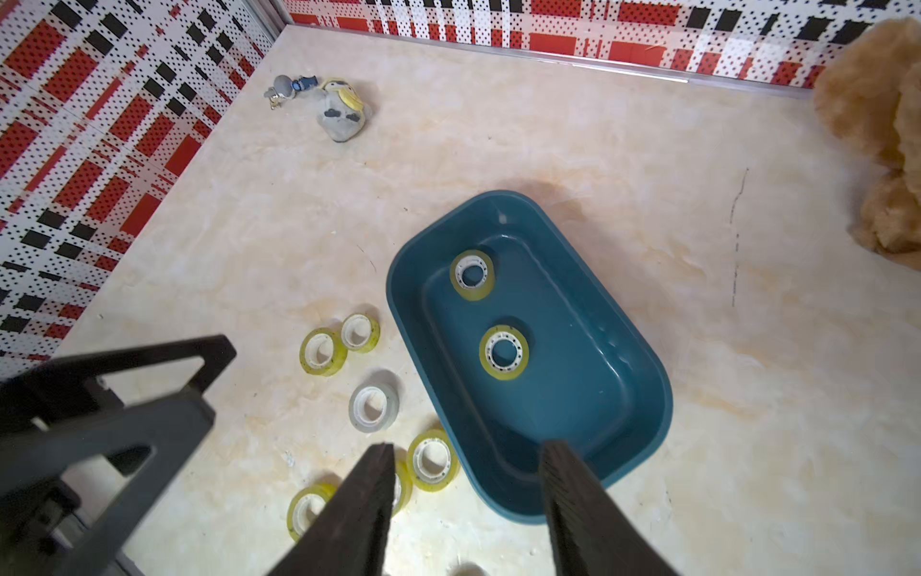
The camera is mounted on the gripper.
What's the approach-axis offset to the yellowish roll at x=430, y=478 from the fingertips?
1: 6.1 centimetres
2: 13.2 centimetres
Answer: 2
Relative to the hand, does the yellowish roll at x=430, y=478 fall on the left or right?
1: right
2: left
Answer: 2
